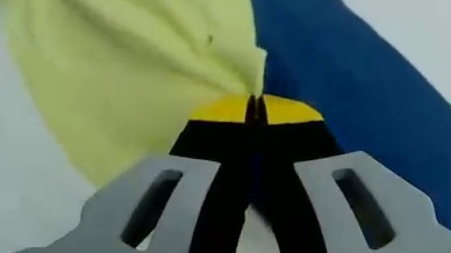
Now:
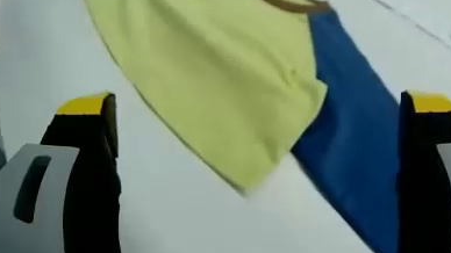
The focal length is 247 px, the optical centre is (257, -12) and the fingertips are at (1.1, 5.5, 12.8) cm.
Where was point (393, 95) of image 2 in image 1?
[388, 42]
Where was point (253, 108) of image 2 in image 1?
[159, 100]
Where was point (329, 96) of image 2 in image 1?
[275, 65]
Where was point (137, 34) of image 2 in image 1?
[35, 28]
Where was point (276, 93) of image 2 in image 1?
[183, 71]
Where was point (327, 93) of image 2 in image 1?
[267, 63]
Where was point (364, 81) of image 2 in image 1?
[337, 29]
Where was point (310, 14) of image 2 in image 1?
out of view
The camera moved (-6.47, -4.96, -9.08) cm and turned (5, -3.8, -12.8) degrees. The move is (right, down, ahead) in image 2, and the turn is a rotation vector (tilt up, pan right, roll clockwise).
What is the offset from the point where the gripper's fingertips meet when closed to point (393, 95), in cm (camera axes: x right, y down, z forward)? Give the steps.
Same point in image 1: (388, 42)
Lens distortion: too large to triangulate
Depth ≈ 24.0 cm
Right of the camera ≈ 16.1 cm
Down from the camera ≈ 12.7 cm
From the fingertips = (right, down, depth) - fingertips = (16.1, 12.7, 24.0) - (1.1, 5.5, 12.8) = (15.0, 7.2, 11.2) cm
Between the fingers? no
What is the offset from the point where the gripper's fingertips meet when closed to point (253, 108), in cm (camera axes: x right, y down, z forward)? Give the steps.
Same point in image 1: (159, 100)
Lens distortion: too large to triangulate
Depth ≈ 20.8 cm
Right of the camera ≈ -0.3 cm
Down from the camera ≈ 11.1 cm
From the fingertips = (right, down, depth) - fingertips = (-0.3, 11.1, 20.8) - (1.1, 5.5, 12.8) = (-1.4, 5.6, 8.0) cm
Between the fingers? no
